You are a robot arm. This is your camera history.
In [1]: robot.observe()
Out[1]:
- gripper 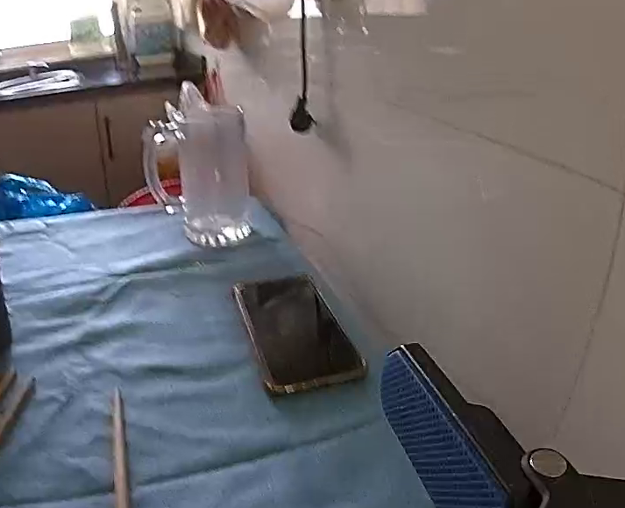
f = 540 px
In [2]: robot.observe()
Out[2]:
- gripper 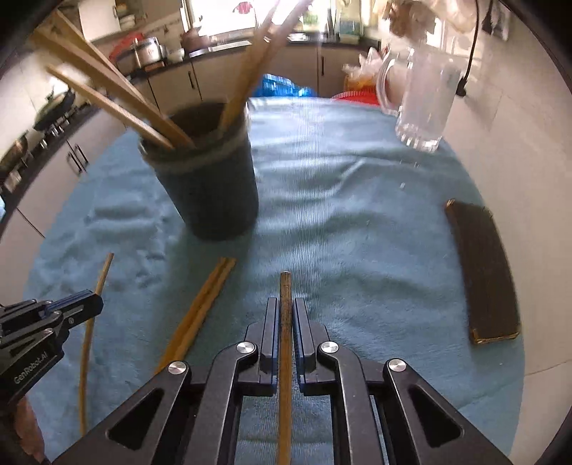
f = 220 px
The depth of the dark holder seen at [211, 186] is 14.0 centimetres.
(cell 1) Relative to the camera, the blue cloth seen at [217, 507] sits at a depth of 28.9 centimetres.
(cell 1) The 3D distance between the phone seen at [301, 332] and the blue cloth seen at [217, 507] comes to 18.6 centimetres.
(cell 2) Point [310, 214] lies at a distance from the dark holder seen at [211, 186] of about 9.8 centimetres.
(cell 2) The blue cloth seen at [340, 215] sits 20.0 centimetres from the camera.
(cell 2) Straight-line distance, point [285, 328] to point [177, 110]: 18.2 centimetres.
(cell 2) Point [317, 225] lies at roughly 19.5 centimetres from the camera.
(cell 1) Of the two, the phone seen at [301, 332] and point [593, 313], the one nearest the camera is point [593, 313].
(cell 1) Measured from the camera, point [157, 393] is 38.0 centimetres away.
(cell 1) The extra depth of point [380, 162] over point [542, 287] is 23.2 centimetres.
